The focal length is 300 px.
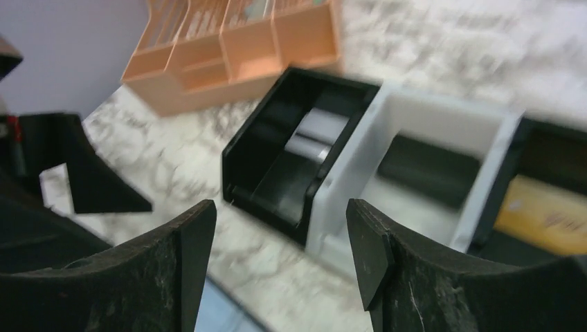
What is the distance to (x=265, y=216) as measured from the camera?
0.31 m

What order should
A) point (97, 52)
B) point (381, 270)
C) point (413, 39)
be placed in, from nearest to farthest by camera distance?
point (381, 270) < point (413, 39) < point (97, 52)

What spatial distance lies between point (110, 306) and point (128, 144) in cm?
52.4

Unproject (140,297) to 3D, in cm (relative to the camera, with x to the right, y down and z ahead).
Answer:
(-4.0, 3.3, 7.6)

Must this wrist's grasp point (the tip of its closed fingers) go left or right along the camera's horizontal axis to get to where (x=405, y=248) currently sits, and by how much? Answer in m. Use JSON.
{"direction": "right", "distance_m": 0.038}

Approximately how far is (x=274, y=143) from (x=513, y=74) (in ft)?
0.96

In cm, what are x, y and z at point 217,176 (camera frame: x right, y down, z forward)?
(-10.8, 1.2, 41.4)

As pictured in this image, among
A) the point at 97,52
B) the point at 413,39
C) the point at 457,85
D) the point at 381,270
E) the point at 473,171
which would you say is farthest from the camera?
the point at 97,52

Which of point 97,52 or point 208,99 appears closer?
point 208,99

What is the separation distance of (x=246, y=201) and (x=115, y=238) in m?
0.23

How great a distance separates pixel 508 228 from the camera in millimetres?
265

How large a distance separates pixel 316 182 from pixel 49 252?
201 millimetres

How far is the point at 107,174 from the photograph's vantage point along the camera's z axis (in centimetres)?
28.6

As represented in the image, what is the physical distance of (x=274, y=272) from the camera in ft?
1.05

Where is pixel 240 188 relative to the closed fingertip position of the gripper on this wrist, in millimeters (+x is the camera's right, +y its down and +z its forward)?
(-57, 5, 199)

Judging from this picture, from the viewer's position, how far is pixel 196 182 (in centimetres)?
42.1

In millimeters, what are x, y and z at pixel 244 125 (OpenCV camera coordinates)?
(-56, -47, 330)

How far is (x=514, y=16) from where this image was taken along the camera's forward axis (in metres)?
0.39

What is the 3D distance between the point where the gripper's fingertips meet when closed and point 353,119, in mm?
170

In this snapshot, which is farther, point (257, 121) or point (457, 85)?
point (457, 85)

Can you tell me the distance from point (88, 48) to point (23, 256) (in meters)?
0.53

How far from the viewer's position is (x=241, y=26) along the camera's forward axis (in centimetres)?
42.6

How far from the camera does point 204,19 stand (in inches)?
23.46

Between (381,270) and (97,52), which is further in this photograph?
(97,52)

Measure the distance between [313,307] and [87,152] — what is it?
0.26 m

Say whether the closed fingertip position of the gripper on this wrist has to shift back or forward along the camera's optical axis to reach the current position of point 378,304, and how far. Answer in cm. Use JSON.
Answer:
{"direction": "back", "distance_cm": 4.6}

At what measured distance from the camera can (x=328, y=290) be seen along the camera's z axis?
0.29 metres
